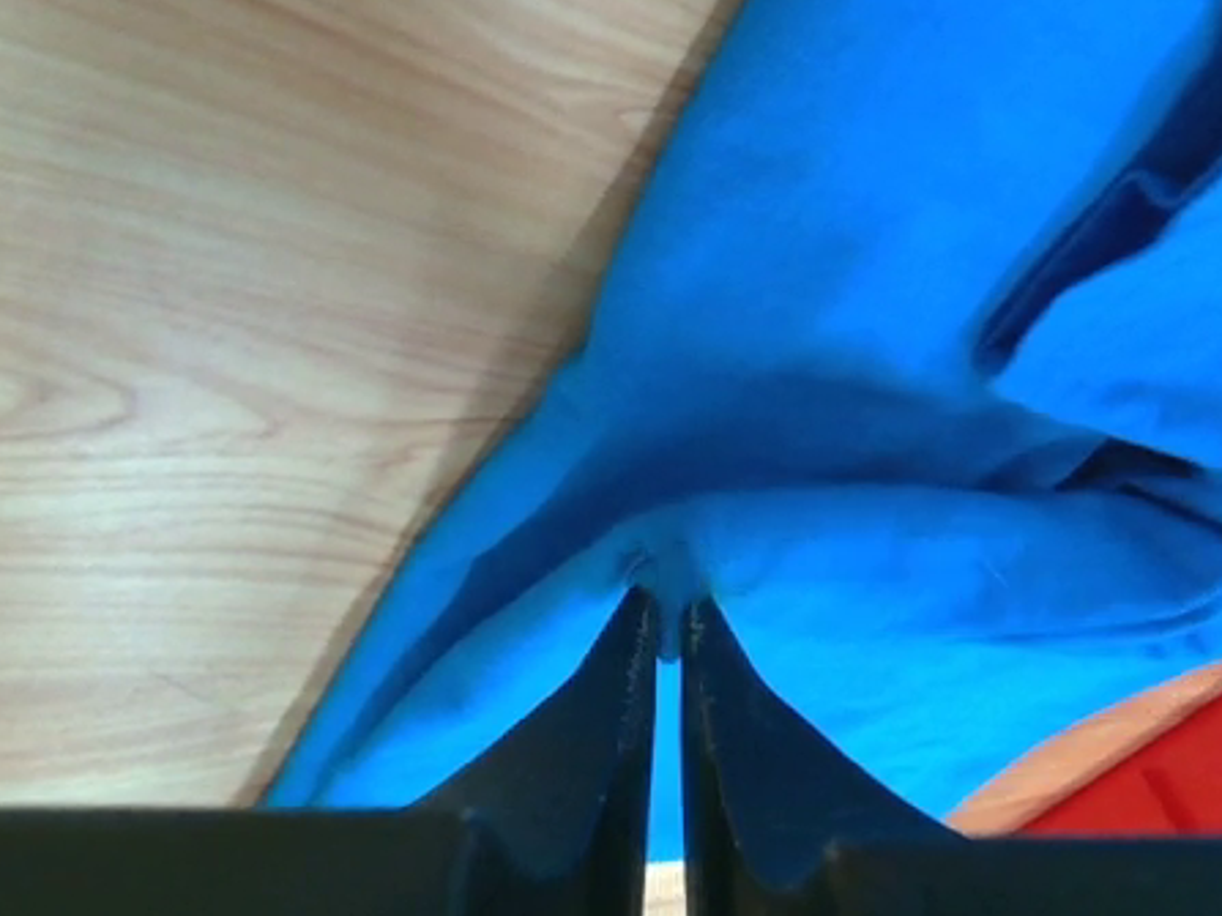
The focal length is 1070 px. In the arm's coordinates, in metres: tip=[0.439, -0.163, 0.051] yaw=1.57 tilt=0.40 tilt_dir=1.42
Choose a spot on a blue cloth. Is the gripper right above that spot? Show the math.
Blue cloth: pixel (1097, 154)
Where the gripper would land: (631, 534)
Offset right in the image ≈ 0.078 m
Offset up in the image ≈ 0.036 m
Image right, in the arm's axes = (cos(yaw), sin(yaw)) = (cos(1.57), sin(1.57)) = (0.001, 1.000)
Image up, in the arm's axes = (-sin(yaw), cos(yaw)) = (-1.000, 0.001)
Move = offset right × image right + offset up × image up = 0.078 × (0.001, 1.000) + 0.036 × (-1.000, 0.001) = (-0.036, 0.078) m
New position = tip + move = (0.439, -0.163) + (-0.036, 0.078) = (0.403, -0.085) m
Distance to move = √((-0.036)² + 0.078²) = 0.086 m
Lined up (within 0.02 m)? 0.086 ≥ 0.02, so no
